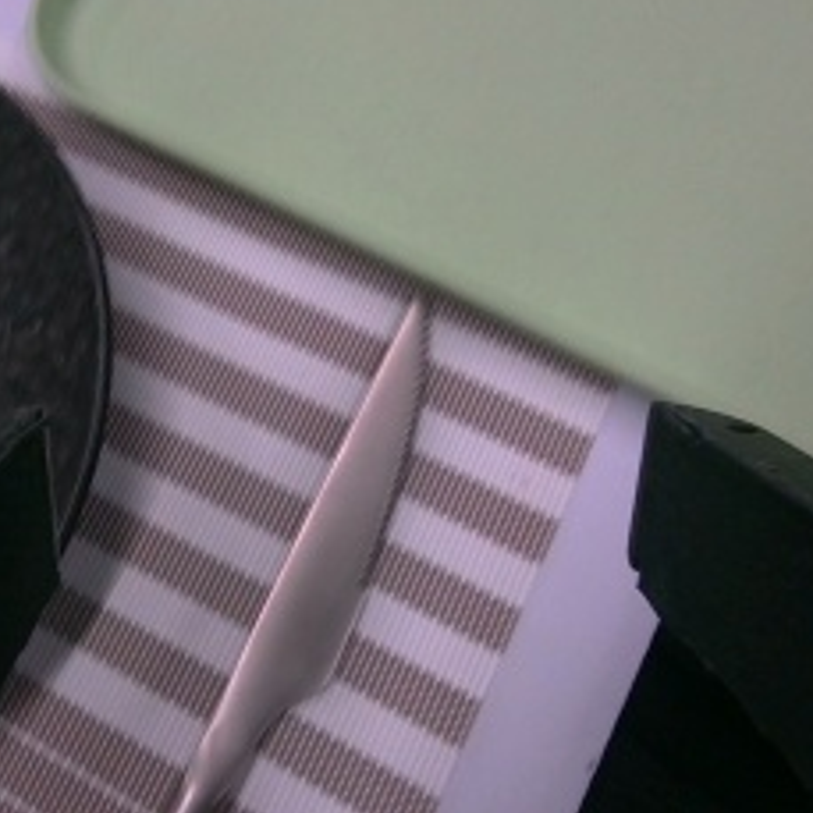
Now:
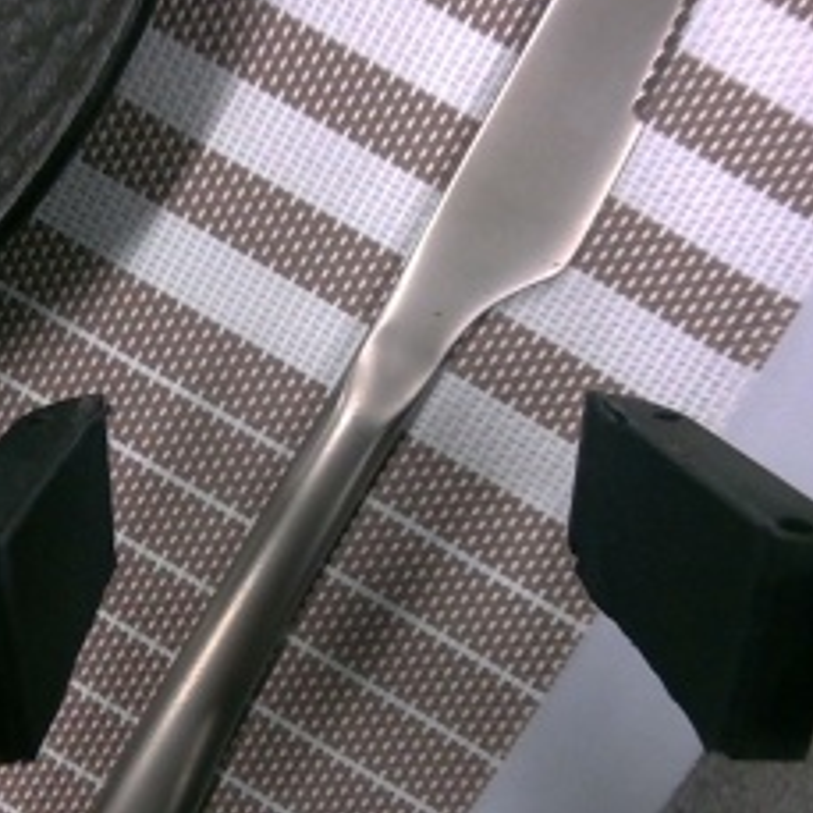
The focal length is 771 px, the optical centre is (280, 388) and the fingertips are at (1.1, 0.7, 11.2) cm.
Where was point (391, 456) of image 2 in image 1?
out of view
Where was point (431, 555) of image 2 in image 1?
out of view
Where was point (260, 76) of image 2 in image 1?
[138, 562]
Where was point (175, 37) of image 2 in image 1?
[87, 539]
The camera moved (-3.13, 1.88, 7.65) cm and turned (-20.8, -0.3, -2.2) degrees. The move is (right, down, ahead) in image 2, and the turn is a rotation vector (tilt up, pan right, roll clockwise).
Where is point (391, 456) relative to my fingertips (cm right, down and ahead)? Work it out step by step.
Match in image 1: out of view, so can't triangulate
Depth by eye ≈ 12.1 cm
Right of the camera = (x − centre x) × depth ÷ focal length = (391 − 280) × 12.1 ÷ 771 = 1.7 cm
Down from the camera = (y − centre y) × depth ÷ focal length = (456 − 388) × 12.1 ÷ 771 = 1.1 cm
From the fingertips = (right, down, depth) − fingertips = (1.7, 1.1, 12.1) − (1.1, 0.7, 11.2) = (0.6, 0.4, 0.9) cm
Between the fingers? maybe
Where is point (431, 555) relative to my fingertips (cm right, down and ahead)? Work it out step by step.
Match in image 1: out of view, so can't triangulate
Depth by eye ≈ 12.1 cm
Right of the camera = (x − centre x) × depth ÷ focal length = (431 − 280) × 12.1 ÷ 771 = 2.4 cm
Down from the camera = (y − centre y) × depth ÷ focal length = (555 − 388) × 12.1 ÷ 771 = 2.6 cm
From the fingertips = (right, down, depth) − fingertips = (2.4, 2.6, 12.1) − (1.1, 0.7, 11.2) = (1.3, 1.9, 0.9) cm
Between the fingers? no
